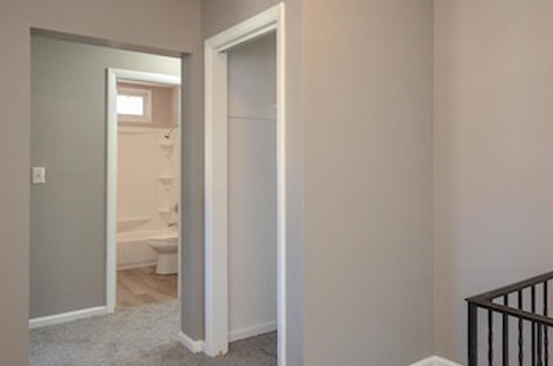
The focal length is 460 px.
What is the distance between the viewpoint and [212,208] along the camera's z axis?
295 centimetres

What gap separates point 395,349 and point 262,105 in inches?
71.9

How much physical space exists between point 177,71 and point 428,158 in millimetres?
2526

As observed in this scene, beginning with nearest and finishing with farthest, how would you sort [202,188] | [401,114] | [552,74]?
[552,74] → [401,114] → [202,188]

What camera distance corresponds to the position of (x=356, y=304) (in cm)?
238

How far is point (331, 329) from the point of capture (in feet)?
7.49

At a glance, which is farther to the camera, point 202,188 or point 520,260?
point 202,188

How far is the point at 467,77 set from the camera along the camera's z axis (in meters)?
2.54

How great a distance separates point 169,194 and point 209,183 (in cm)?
347

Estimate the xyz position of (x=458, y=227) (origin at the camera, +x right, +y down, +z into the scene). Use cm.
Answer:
(106, 26, 263)

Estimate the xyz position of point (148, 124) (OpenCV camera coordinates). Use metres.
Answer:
(-1.70, -0.80, 6.15)

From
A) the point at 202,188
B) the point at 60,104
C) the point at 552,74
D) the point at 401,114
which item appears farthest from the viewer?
the point at 60,104

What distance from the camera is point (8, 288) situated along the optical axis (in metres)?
2.46

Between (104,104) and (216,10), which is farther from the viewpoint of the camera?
(104,104)

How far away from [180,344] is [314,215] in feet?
5.25

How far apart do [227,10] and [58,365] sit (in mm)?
2372

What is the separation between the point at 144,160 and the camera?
242 inches

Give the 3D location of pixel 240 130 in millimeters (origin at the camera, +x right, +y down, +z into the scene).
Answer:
(-244, -372, 3185)

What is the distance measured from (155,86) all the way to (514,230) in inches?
196

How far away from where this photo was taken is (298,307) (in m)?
2.22

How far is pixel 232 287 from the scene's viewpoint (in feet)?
10.6

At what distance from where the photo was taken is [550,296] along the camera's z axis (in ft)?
7.32
